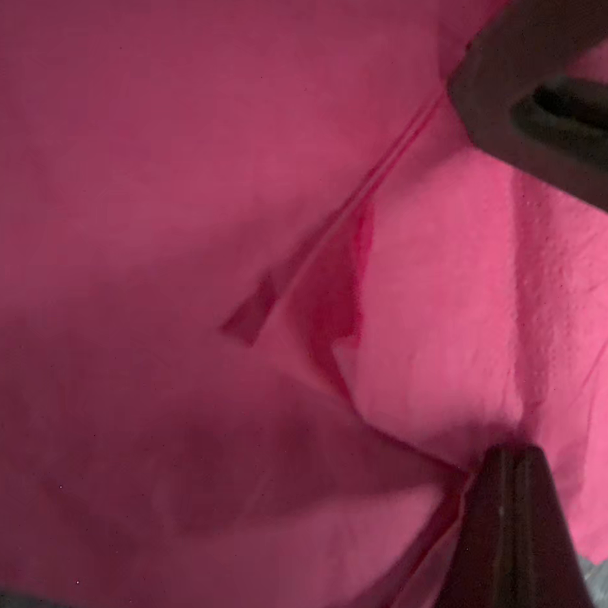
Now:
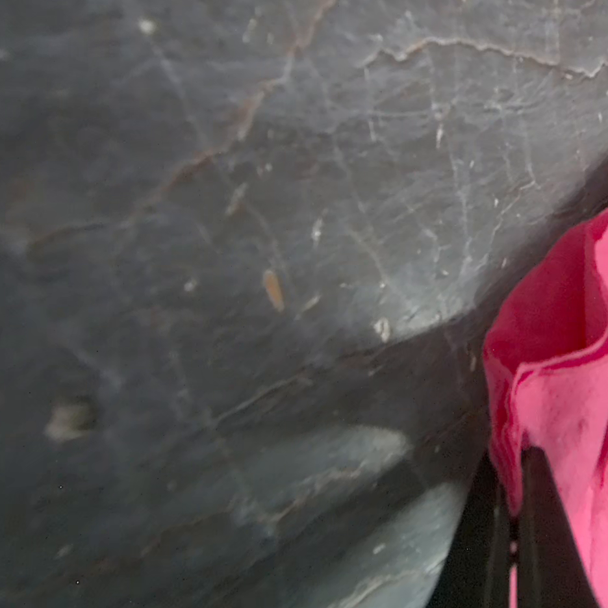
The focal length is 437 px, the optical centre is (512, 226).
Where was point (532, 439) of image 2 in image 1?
moved
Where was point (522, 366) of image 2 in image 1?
moved
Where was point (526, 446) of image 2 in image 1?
moved
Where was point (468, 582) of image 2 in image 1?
on the gripper
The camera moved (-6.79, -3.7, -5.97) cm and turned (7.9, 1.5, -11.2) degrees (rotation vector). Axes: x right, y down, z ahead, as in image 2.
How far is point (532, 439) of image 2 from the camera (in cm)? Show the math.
Same point in image 1: it moved, so can't triangulate
Depth ≈ 9.7 cm
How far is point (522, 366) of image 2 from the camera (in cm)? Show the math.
Same point in image 1: it moved, so can't triangulate
Depth ≈ 9.2 cm
